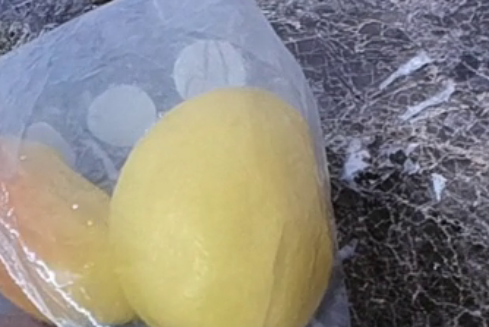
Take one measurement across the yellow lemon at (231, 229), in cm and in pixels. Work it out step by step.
Real size ≈ 6.1 cm
Edges: (114, 259), (327, 205)
Size in the image = sqrt((327 - 114)^2 + (259 - 205)^2) = 220 px
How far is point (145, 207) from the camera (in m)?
0.131
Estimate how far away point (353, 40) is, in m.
0.182
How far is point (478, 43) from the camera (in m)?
0.152
